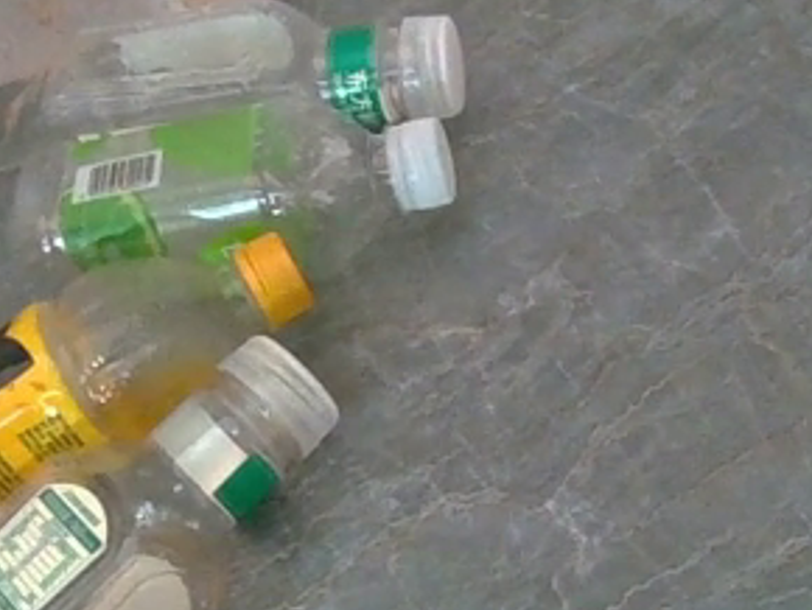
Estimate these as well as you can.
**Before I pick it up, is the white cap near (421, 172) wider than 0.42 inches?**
yes

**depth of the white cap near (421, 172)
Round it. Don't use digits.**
fifteen inches

